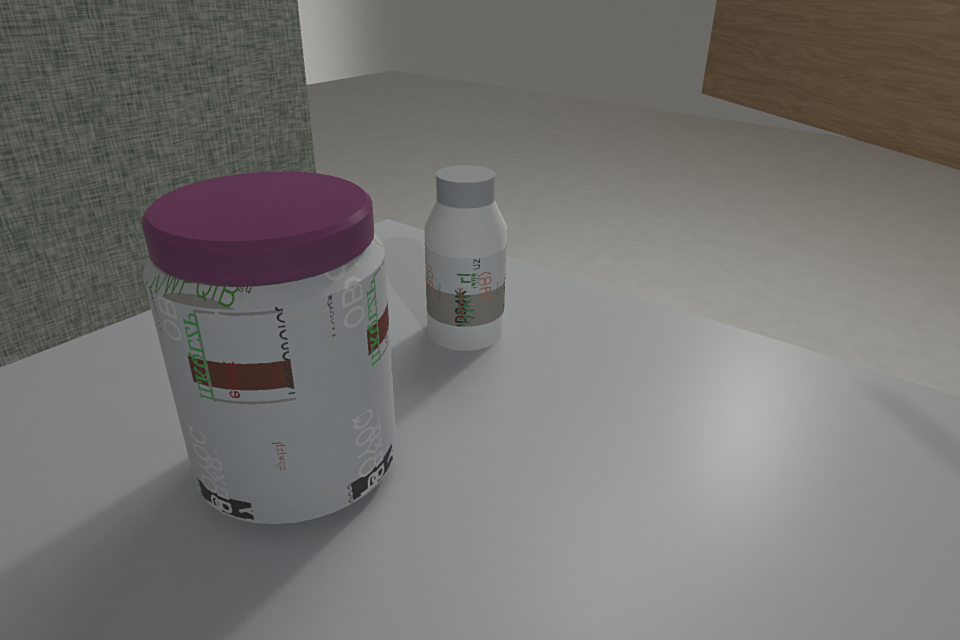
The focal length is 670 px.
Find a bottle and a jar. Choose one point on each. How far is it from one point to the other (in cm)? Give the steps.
Bottle: pixel (465, 260), depth ≈ 33.8 cm
Jar: pixel (275, 340), depth ≈ 21.0 cm
Offset in the image plane ≈ 6.7 cm
Depth offset = 33.8 - 21.0 = 12.8 cm
Straight-line distance = √(offset in the image plane² + depth offset²) = √(6.7² + 12.8²) = 14.4 cm
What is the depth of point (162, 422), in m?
0.306
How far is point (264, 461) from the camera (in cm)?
23.1
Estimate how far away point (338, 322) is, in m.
0.219
